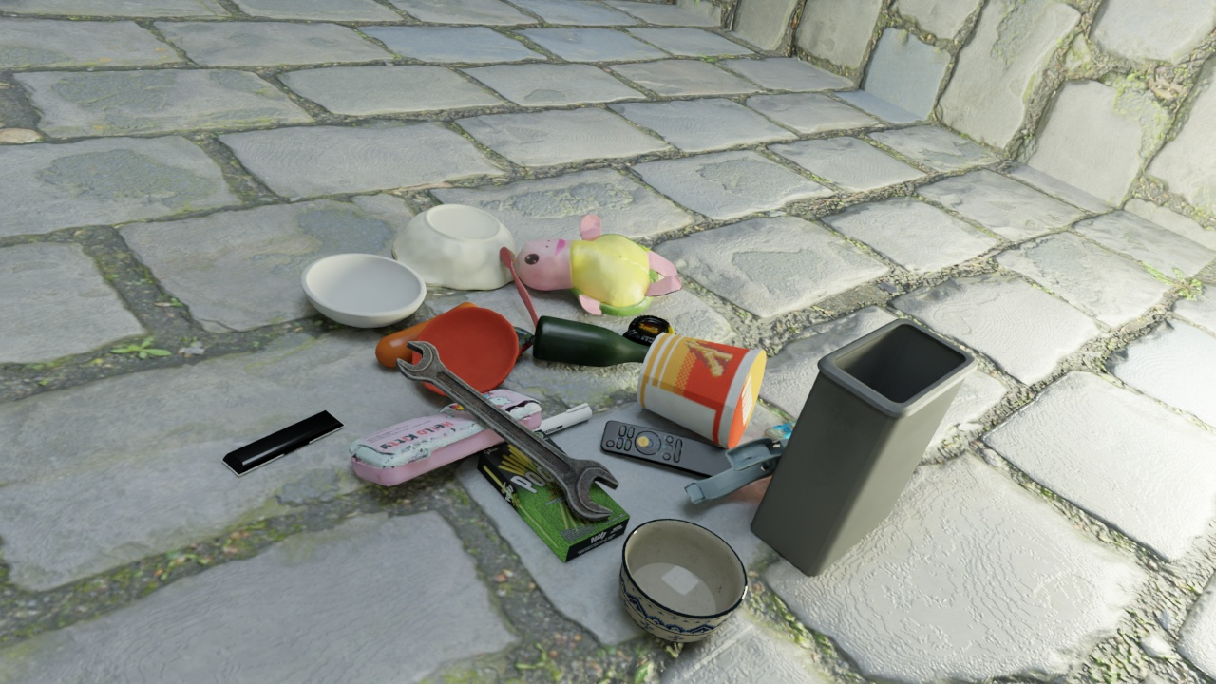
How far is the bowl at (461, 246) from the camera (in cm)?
125.6
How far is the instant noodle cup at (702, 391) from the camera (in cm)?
103.6
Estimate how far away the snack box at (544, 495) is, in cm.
88.6
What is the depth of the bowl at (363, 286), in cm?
108.8
